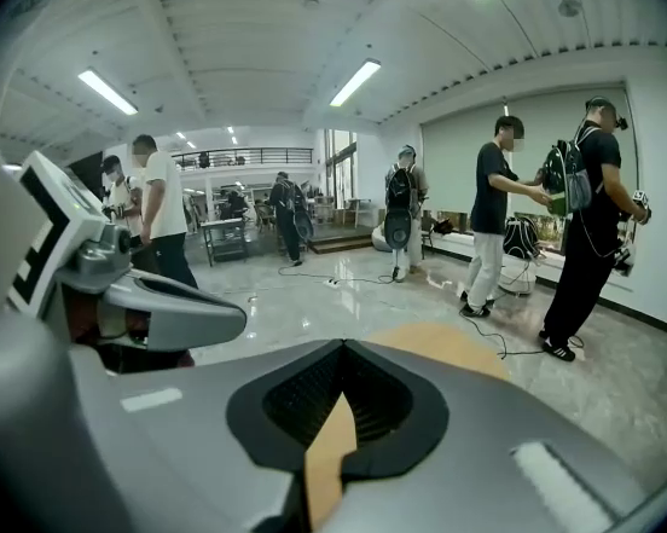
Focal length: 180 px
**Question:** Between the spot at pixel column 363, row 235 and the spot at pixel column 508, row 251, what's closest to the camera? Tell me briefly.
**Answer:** the spot at pixel column 508, row 251

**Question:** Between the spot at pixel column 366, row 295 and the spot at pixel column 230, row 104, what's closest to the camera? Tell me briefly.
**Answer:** the spot at pixel column 366, row 295

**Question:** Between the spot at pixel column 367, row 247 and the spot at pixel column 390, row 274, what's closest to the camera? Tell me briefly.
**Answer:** the spot at pixel column 390, row 274

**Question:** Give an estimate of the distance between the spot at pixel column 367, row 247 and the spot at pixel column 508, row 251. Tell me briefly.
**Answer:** roughly 8.3 ft

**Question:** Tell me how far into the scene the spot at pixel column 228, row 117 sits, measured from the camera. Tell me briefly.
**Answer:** 8.3 ft, roughly.

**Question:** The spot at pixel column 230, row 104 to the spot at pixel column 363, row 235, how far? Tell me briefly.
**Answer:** approx 11.9 ft

